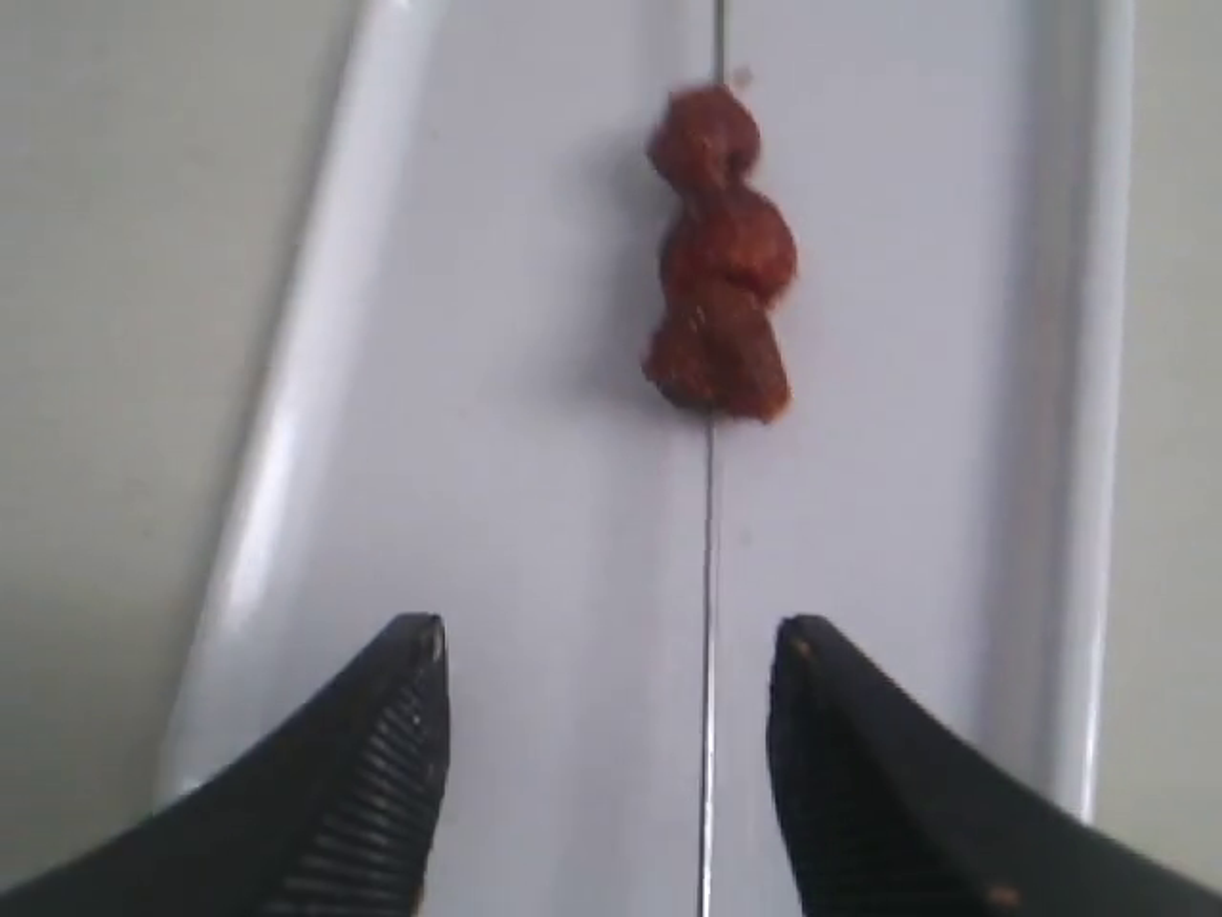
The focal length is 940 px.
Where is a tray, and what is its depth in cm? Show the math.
Position in the image: (468, 457)
Endpoints: (250, 442), (1109, 467)
Size in the image = sqrt((1109 - 250)^2 + (467 - 442)^2) = 859 px
Real size: about 19.3 cm
Distance = focal length * real size / size in the image = 940 * 19.3 / 859 = 21.1 cm
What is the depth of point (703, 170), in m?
0.20
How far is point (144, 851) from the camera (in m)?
0.07
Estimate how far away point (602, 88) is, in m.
0.24
